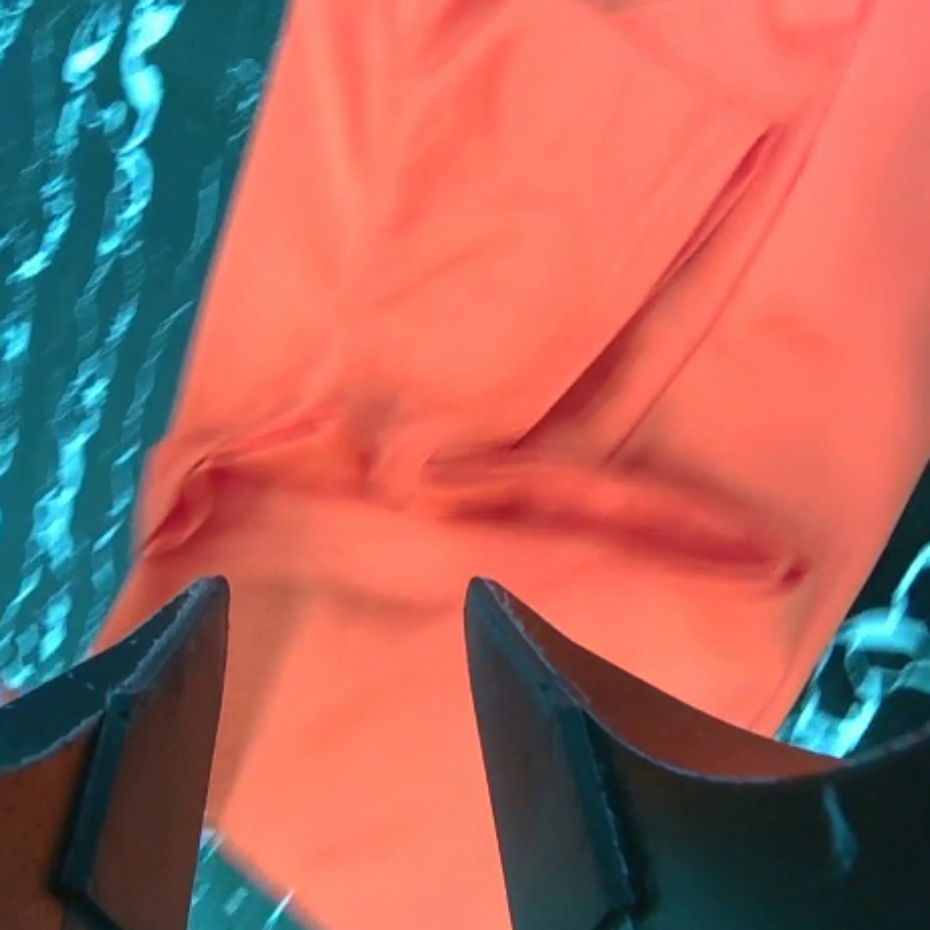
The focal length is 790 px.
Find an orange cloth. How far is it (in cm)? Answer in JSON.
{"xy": [598, 313], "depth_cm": 23.8}
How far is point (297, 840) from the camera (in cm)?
28.8
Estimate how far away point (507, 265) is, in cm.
25.4
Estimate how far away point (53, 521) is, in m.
0.387
